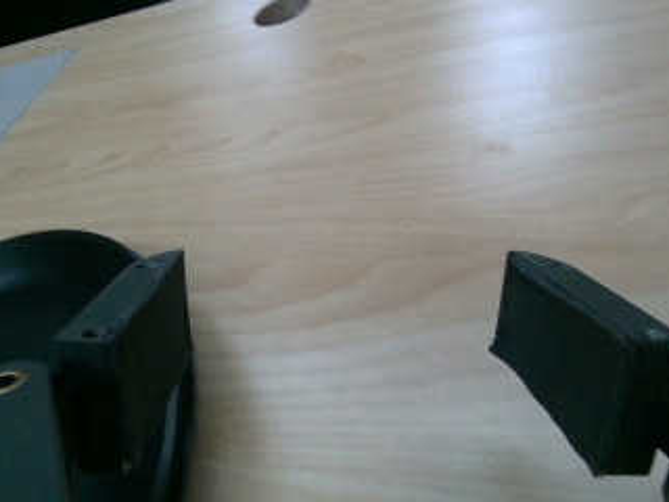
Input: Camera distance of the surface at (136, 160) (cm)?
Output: 29.2 cm
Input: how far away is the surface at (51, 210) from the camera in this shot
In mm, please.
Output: 286 mm
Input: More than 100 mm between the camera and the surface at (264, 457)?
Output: yes
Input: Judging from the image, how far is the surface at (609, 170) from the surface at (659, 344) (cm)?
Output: 14.7 cm
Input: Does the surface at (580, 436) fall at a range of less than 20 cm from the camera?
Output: yes
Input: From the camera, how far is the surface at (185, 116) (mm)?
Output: 310 mm
